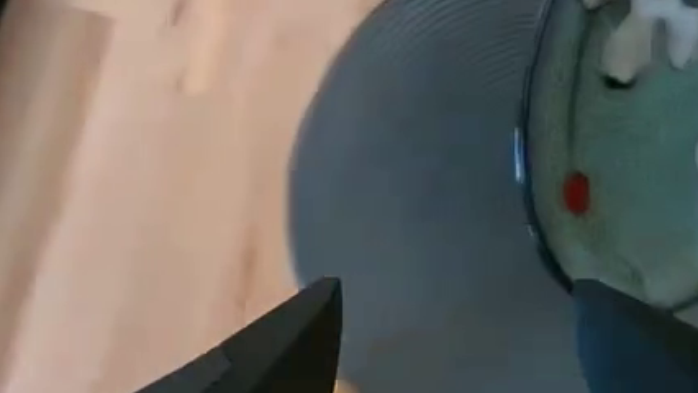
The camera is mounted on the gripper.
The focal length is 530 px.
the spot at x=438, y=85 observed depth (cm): 35
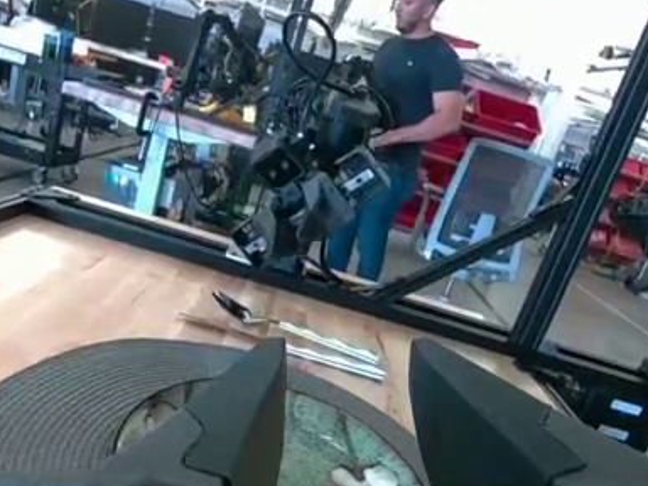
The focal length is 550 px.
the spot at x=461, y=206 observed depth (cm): 278
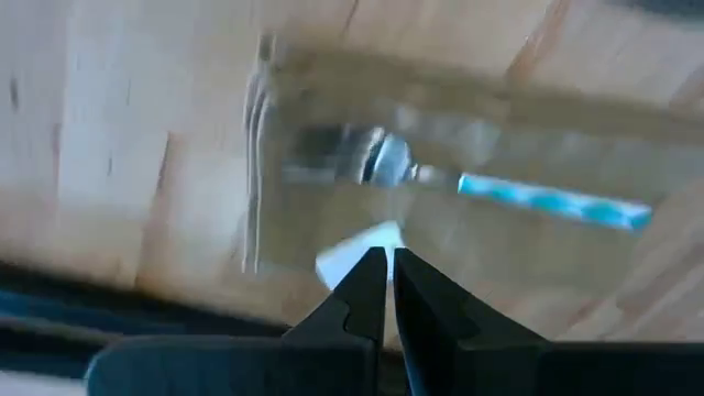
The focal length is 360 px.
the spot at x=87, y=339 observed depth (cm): 21
